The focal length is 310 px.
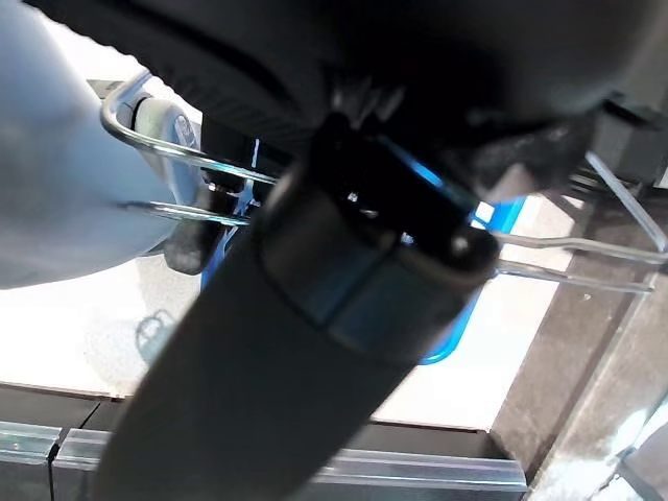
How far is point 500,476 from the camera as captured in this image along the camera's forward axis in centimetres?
60.1

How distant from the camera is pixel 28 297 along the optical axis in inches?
19.90

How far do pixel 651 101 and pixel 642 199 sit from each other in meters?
0.154

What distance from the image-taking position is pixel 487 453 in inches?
26.77

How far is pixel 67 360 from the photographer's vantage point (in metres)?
0.554

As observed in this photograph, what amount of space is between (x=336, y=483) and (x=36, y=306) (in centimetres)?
58.1

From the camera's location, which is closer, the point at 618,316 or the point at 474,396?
the point at 618,316

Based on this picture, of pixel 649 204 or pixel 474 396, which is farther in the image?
pixel 474 396

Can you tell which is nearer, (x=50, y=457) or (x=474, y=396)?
(x=50, y=457)

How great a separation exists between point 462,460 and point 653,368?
1.240 ft

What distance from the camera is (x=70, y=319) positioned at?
52.9 cm

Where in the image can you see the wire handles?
(157,146)

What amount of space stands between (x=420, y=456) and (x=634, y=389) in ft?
1.322

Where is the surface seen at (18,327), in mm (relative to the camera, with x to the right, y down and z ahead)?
(-538, 103, 519)

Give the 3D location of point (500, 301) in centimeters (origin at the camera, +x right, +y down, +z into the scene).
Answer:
(33.2, 7.1, 63.5)

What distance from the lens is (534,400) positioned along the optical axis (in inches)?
25.49

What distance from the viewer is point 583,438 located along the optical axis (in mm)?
578

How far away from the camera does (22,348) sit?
1.745 feet
